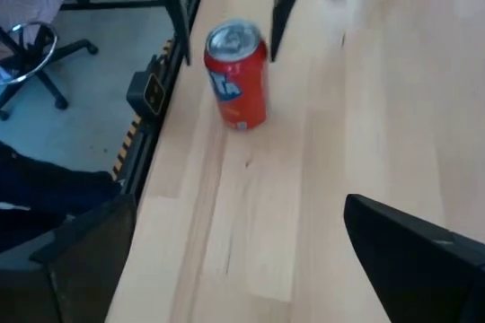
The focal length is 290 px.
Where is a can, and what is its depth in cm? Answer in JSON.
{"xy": [236, 48], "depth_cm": 27.5}
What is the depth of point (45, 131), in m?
1.555
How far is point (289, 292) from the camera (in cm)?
28.9
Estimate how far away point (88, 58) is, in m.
1.736
